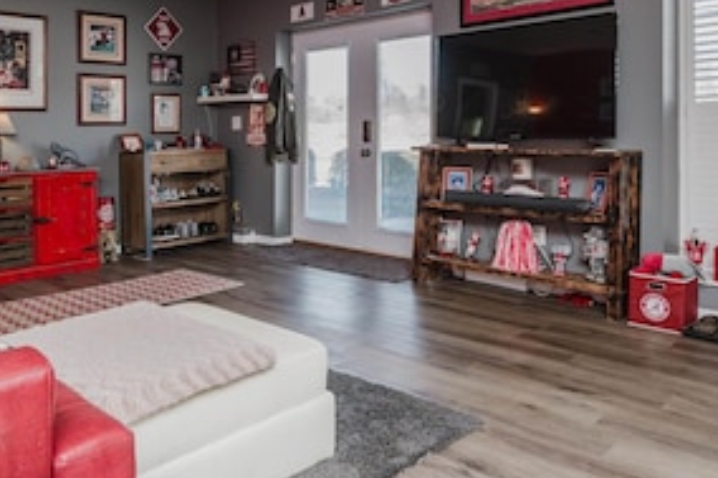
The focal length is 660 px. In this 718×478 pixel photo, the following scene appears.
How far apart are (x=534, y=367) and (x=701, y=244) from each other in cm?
156

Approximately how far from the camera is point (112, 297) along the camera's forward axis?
445 cm

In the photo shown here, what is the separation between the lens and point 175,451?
1881 mm

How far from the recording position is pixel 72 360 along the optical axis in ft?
6.49

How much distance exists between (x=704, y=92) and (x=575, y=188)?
0.97 meters

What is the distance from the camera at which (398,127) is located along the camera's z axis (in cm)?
584

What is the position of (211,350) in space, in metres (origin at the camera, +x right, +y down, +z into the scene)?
(-0.46, 0.33, 2.04)

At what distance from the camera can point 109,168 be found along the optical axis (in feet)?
20.1

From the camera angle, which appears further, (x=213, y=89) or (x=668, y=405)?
(x=213, y=89)

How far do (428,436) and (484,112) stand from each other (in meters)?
2.78

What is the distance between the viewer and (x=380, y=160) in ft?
19.6

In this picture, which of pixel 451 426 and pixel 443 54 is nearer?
pixel 451 426

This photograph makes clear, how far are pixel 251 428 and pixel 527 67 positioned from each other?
130 inches

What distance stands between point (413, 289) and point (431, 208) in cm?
63

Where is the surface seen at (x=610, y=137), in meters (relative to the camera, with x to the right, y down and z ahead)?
(1.58, -0.67, 4.28)

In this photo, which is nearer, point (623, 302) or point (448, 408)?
point (448, 408)

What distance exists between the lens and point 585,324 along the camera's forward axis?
4.06 m

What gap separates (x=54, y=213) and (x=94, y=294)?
3.78ft

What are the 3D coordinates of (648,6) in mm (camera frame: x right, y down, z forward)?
(1771, -1455, 4044)

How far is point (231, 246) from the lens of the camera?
652cm

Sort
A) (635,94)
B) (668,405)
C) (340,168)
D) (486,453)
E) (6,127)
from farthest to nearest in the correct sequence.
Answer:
1. (340,168)
2. (6,127)
3. (635,94)
4. (668,405)
5. (486,453)

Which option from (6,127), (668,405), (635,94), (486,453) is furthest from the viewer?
(6,127)

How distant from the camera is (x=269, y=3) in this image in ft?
20.9
